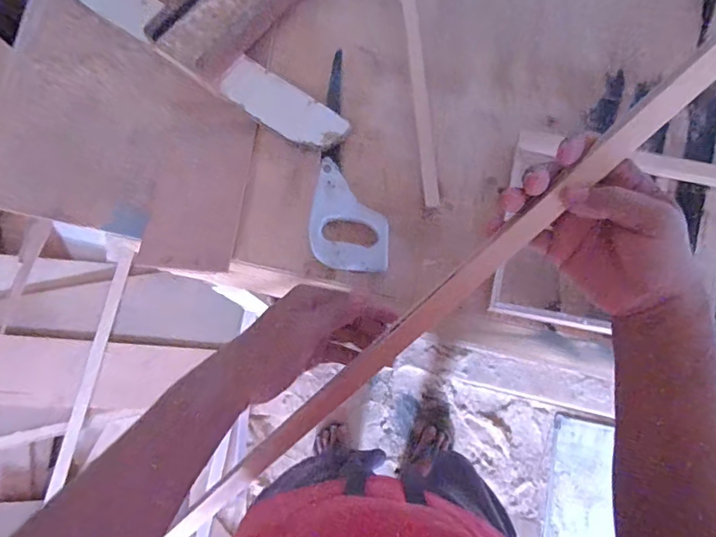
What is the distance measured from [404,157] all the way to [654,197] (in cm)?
39.6

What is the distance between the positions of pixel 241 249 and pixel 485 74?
454 mm

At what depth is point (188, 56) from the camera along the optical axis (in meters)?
0.708

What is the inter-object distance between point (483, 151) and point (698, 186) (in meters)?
0.297

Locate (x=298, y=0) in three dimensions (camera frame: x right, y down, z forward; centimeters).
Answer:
(-9.0, -40.8, 74.6)

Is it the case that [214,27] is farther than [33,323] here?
No

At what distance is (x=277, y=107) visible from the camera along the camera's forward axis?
700 mm

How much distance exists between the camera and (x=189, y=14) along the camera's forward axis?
71.6 cm

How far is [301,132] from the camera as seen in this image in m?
0.697

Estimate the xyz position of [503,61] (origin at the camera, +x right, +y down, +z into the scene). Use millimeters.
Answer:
(226, -320, 741)

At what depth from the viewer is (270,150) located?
714 mm

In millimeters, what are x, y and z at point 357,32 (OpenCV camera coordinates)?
(0, -360, 742)

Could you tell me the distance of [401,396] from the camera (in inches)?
52.91

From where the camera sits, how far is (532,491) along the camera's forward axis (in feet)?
4.073

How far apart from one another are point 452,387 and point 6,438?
1.143 meters

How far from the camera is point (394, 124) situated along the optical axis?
27.84 inches

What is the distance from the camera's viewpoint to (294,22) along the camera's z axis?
0.743 m

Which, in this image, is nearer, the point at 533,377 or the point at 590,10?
the point at 590,10

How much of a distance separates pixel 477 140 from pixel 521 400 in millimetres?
867

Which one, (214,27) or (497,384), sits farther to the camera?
(497,384)

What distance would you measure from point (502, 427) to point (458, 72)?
957 mm
